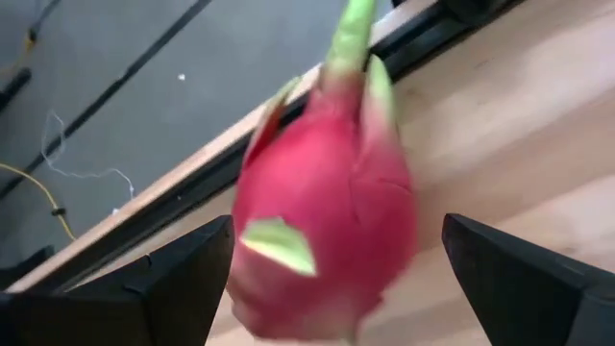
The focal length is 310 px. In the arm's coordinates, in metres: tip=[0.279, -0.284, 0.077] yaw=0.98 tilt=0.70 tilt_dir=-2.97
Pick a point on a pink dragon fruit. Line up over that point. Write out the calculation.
Pink dragon fruit: at (325, 214)
Going straight down, the gripper lands at: (359, 224)
Error right in the image ≈ -0.010 m
Error up in the image ≈ 0.004 m
Image right, in the arm's axes = (cos(yaw), sin(yaw)) = (cos(0.98), sin(0.98)) = (0.557, 0.830)
Image up, in the arm's axes = (-sin(yaw), cos(yaw)) = (-0.830, 0.557)
Move = error right × image right + error up × image up = -0.010 × (0.557, 0.830) + 0.004 × (-0.830, 0.557) = (-0.009, -0.006) m
Goal = tip + move = (0.279, -0.284) + (-0.009, -0.006) = (0.270, -0.290) m
Distance to move = √((-0.009)² + (-0.006)²) = 0.011 m
Lined up already (within 0.02 m)? 0.011 < 0.02, so yes
